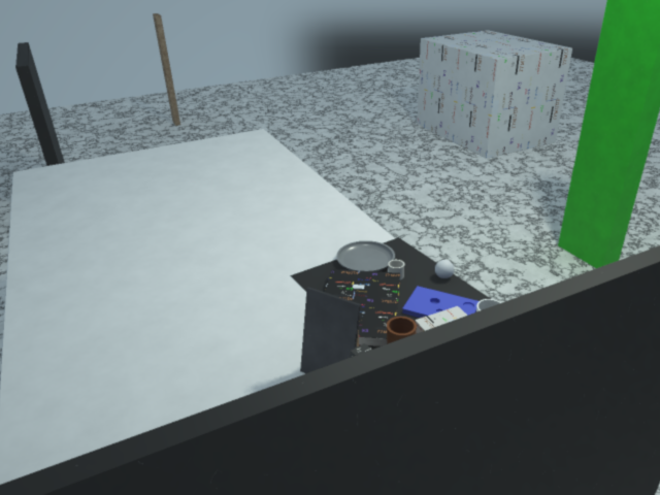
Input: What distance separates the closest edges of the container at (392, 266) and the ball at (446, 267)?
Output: 67 millimetres
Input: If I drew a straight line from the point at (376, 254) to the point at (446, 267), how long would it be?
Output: 185 millimetres
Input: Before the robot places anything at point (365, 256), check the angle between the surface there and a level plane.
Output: 0°
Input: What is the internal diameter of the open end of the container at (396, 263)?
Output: 31 millimetres
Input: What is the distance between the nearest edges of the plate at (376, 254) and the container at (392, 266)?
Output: 8 millimetres
